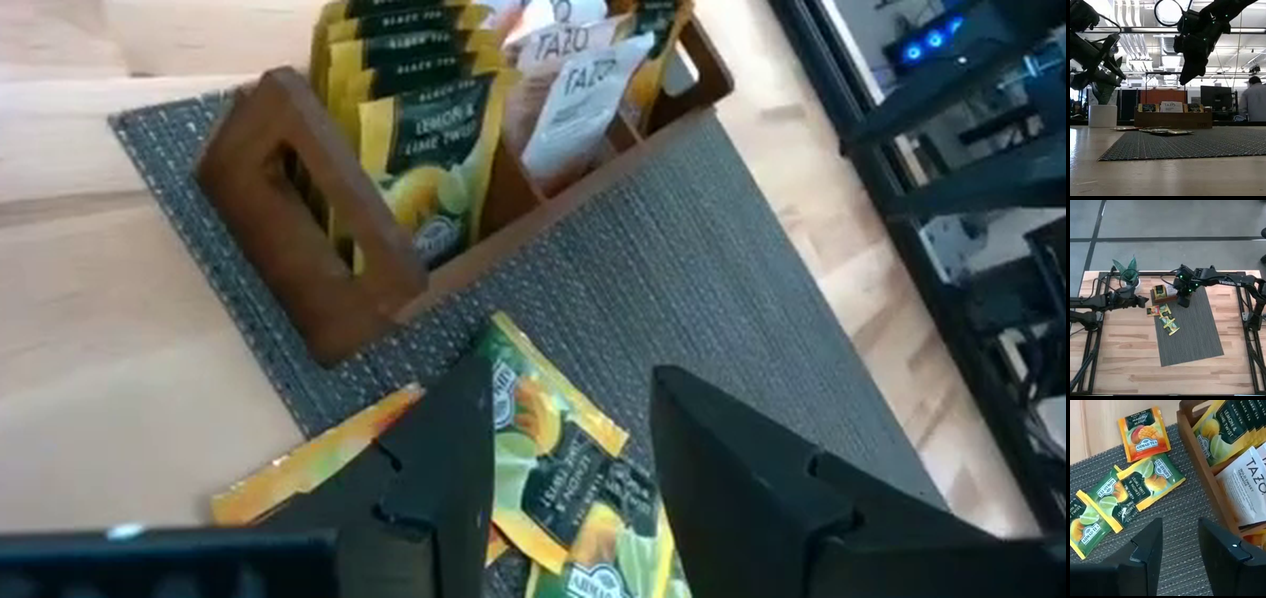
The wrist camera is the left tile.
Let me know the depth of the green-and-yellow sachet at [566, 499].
Depth: 260 millimetres.
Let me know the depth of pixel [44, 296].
Depth: 179 millimetres.
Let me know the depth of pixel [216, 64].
Depth: 234 millimetres.
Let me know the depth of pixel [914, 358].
Depth: 537 millimetres.
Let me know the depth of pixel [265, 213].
Depth: 201 millimetres.
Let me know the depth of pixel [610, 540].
Depth: 268 millimetres.
